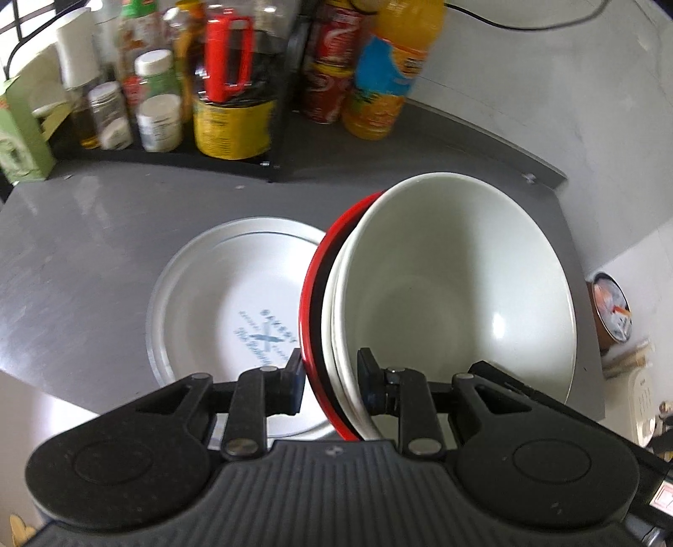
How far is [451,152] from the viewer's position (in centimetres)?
47.9

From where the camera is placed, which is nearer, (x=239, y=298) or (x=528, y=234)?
(x=528, y=234)

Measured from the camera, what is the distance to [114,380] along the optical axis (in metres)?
0.222

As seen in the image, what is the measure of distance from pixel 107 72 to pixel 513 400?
0.469m

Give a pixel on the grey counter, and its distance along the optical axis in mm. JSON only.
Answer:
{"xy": [84, 236], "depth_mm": 265}

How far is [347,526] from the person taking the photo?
1.47 inches

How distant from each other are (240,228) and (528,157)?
21.39 inches

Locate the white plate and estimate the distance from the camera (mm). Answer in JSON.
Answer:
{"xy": [219, 303], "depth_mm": 265}

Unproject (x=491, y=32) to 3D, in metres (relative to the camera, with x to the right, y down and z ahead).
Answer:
(0.228, -0.354, 0.304)

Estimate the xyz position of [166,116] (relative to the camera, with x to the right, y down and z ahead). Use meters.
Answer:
(-0.192, -0.184, 0.285)

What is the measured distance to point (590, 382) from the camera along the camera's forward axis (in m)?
0.358

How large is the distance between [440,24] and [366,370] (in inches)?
15.28

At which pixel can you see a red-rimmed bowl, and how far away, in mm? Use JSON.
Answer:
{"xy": [313, 295], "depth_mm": 126}

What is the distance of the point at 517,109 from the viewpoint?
417mm

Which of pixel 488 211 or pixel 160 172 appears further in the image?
pixel 160 172

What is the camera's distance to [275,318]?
273 millimetres

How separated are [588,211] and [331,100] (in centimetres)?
70.1

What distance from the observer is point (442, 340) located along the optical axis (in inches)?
7.29

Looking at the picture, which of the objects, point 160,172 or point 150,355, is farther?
point 160,172

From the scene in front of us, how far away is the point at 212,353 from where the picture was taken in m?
0.245
